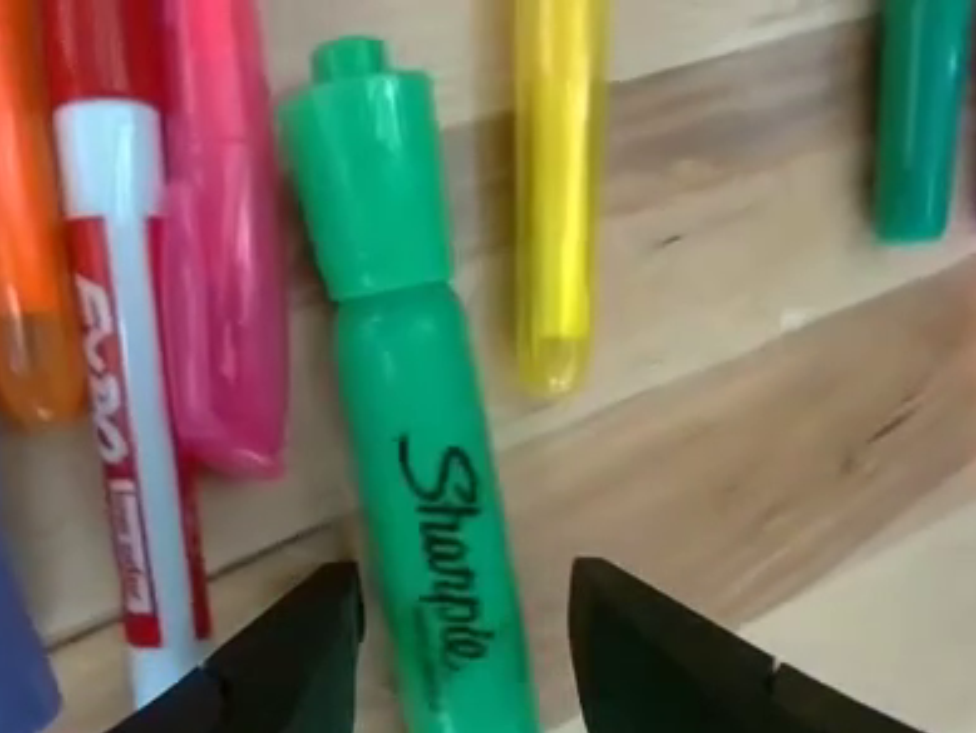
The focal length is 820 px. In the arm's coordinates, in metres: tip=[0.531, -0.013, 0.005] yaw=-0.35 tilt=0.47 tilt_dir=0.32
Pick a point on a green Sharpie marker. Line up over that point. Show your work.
Green Sharpie marker: pixel (417, 525)
Going straight down, the gripper lands at: (474, 594)
Gap right in the picture ≈ -0.013 m
Gap up in the picture ≈ 0.011 m
Picture right, in the arm's axes = (cos(yaw), sin(yaw)) = (cos(-0.35), sin(-0.35)) = (0.939, -0.343)
Picture up, in the arm's axes = (-sin(yaw), cos(yaw)) = (0.343, 0.939)
Move = gap right × picture right + gap up × picture up = -0.013 × (0.939, -0.343) + 0.011 × (0.343, 0.939) = (-0.008, 0.015) m
Goal = tip + move = (0.531, -0.013) + (-0.008, 0.015) = (0.523, 0.002) m
Distance to move = √((-0.008)² + 0.015²) = 0.017 m
Lined up before the move (within 0.02 m)? 0.017 < 0.02, so yes
